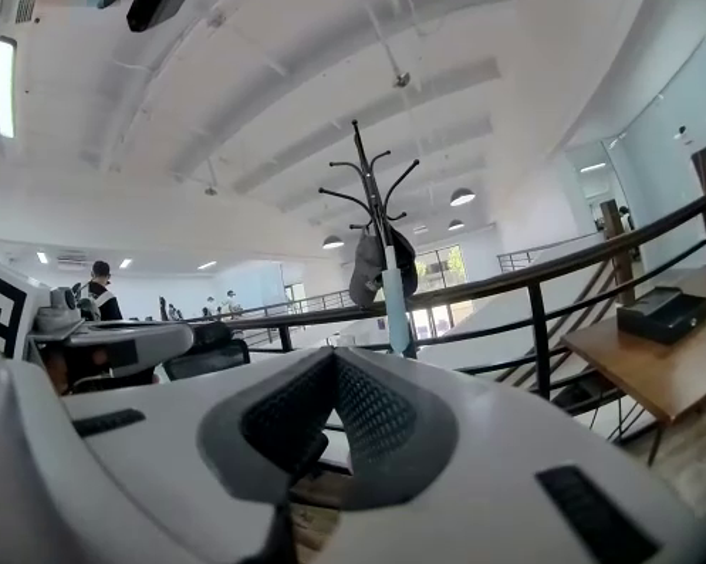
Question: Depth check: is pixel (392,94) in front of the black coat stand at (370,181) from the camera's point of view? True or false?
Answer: False.

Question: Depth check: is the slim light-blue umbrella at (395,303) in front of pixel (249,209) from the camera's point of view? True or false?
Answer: True.

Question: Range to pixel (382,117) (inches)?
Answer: 117.1 inches from the camera.

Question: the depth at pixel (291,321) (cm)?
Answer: About 134.6 centimeters from the camera.

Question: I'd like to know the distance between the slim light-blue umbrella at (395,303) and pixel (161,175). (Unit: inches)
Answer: Somewhere around 182.8 inches.

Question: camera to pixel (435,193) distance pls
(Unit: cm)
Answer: Its depth is about 552.7 centimeters.

